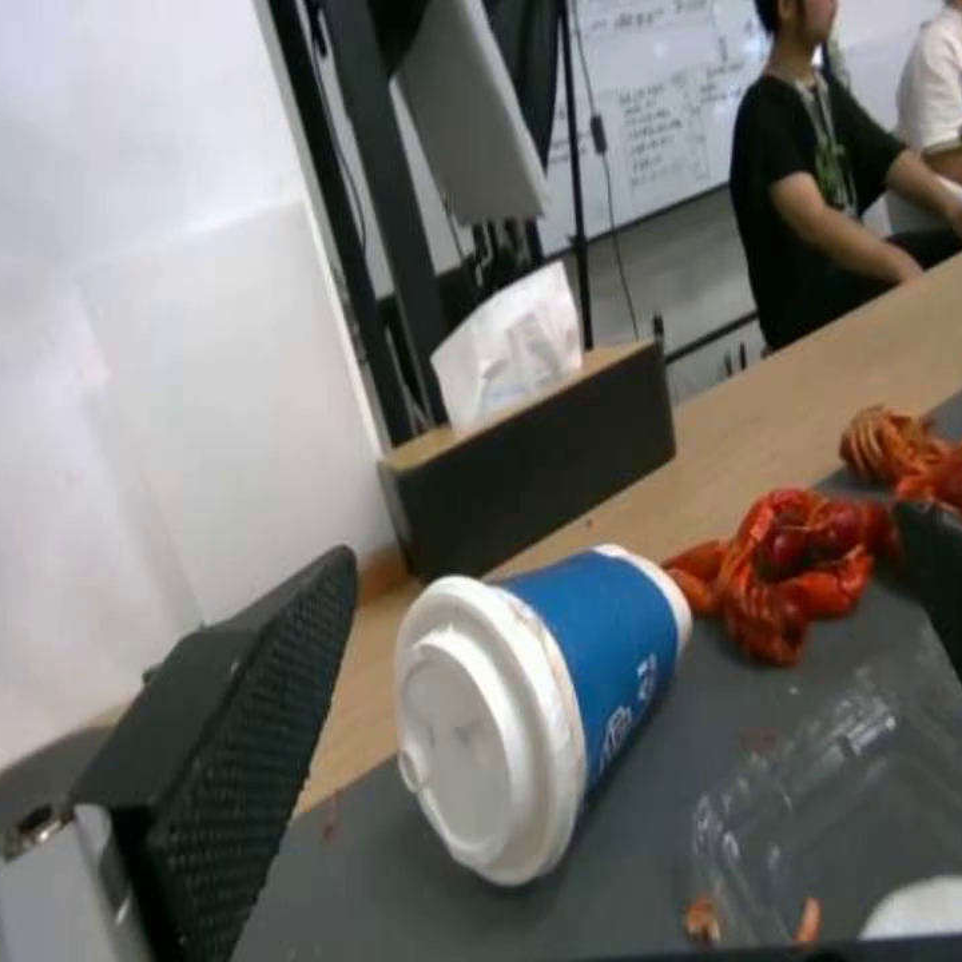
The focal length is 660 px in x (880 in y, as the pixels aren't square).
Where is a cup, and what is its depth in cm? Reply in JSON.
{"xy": [533, 702], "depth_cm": 21.3}
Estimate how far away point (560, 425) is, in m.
0.50
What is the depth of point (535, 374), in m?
0.54
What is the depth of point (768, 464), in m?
0.49
